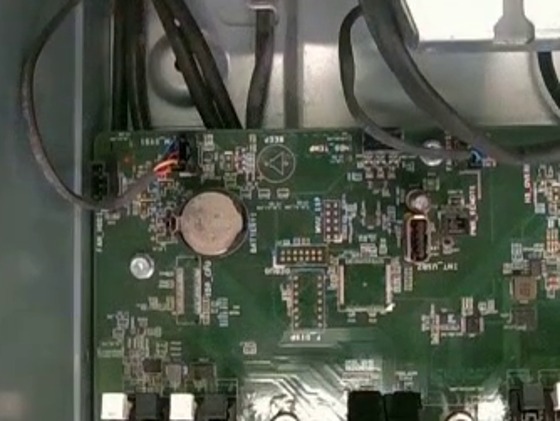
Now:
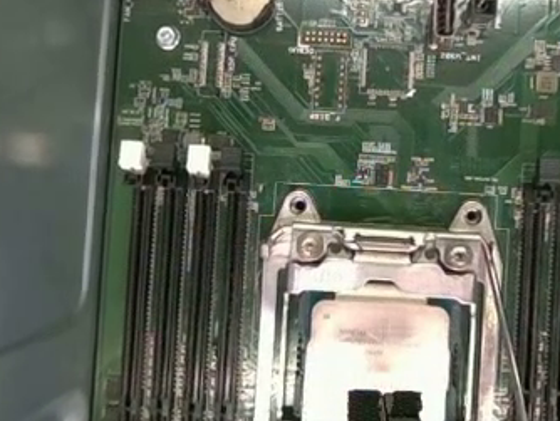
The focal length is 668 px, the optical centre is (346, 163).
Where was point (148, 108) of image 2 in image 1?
[127, 339]
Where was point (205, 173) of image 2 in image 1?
[189, 419]
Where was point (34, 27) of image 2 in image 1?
[3, 325]
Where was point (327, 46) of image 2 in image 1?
[303, 265]
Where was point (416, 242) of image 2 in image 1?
out of view
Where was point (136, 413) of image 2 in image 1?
out of view
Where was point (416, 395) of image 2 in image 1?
out of view
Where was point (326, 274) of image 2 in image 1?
out of view
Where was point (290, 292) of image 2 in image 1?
out of view
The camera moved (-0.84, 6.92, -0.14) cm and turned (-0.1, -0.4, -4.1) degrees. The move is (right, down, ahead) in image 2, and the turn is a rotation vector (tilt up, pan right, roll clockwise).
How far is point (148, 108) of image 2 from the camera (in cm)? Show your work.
Same point in image 1: (127, 339)
Lens distortion: small
Without the rotation = (127, 339) rotated by (0.1, 0.4, 4.1) degrees = (120, 321)
Parallax in y = 321 - 108 = 213 px
Pixels from centre = 321 - 163 = 158 px
Depth = (focal length × move down - pixels from centre × move ahead) / parallax = (668 × 6.92 - 158 × (-0.14)) / 213 = (4622.56 - (-22.12)) / 213 = 4644.68 / 213 = 21.8 cm
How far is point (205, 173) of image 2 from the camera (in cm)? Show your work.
Same point in image 1: (189, 419)
Lens distortion: small
Without the rotation = (189, 419) rotated by (0.1, 0.4, 4.1) degrees = (176, 406)
Parallax in y = 406 - 173 = 233 px
Pixels from centre = 406 - 163 = 243 px
Depth = (focal length × move down - pixels from centre × move ahead) / parallax = (668 × 6.92 - 243 × (-0.14)) / 233 = (4622.56 - (-34.02)) / 233 = 4656.58 / 233 = 20.0 cm
